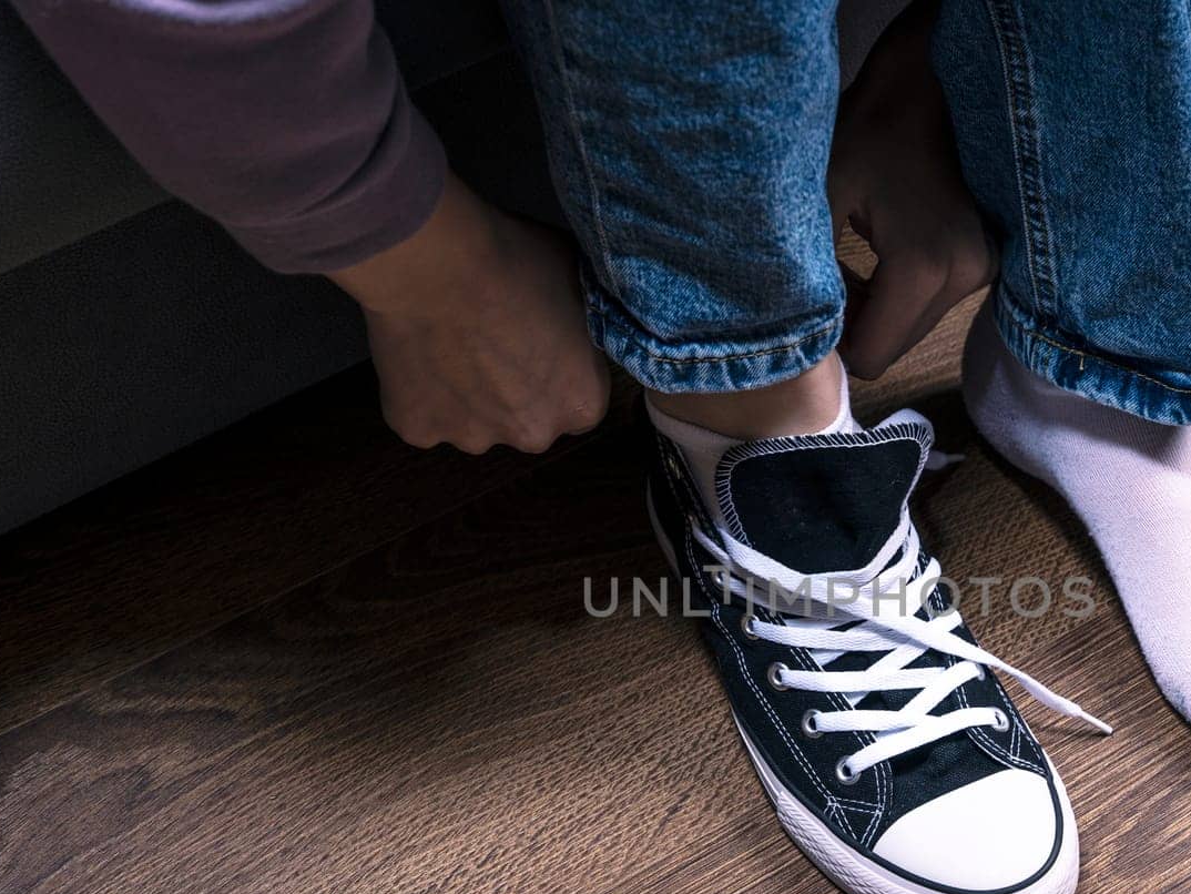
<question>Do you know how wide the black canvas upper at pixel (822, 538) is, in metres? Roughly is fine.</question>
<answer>Approximately 0.09 m</answer>
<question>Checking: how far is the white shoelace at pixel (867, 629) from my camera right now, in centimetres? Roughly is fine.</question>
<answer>Approximately 72 cm</answer>
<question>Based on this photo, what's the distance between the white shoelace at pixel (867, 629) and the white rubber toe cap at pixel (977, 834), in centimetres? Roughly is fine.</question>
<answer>Approximately 9 cm</answer>
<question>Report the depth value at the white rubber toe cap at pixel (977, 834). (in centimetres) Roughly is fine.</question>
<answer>Approximately 69 cm</answer>
